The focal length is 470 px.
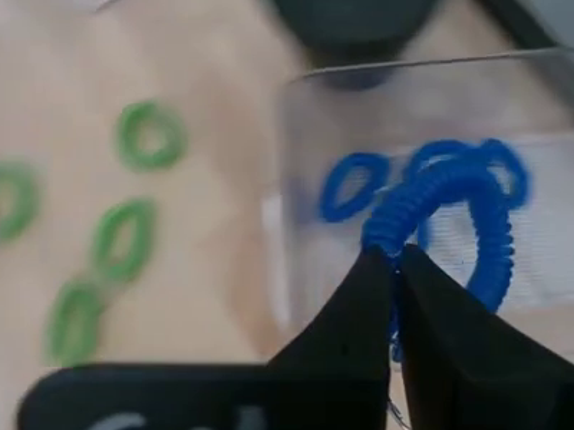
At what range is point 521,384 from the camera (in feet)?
0.135

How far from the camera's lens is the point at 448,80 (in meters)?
0.339

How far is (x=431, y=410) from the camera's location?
7.2 cm

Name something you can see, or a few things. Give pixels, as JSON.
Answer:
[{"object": "blue spring keychain", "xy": [442, 215]}]

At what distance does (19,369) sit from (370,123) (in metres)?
0.298

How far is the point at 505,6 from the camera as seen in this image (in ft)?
1.080

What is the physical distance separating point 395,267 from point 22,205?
0.350 m

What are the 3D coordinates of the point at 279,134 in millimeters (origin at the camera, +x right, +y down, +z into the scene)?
(-5, -61, 354)

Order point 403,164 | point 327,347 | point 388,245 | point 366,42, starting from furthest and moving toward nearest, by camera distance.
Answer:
point 403,164 → point 366,42 → point 388,245 → point 327,347

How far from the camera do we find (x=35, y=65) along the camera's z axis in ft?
1.286

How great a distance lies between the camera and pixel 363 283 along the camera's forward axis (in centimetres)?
8.4

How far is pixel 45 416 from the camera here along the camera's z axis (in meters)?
0.039

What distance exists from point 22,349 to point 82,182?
121 millimetres

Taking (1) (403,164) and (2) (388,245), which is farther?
(1) (403,164)

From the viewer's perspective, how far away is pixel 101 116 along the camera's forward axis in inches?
14.79

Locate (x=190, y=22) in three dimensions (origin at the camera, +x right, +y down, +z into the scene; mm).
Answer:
(-76, -155, 382)

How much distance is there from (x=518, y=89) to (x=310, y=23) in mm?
170
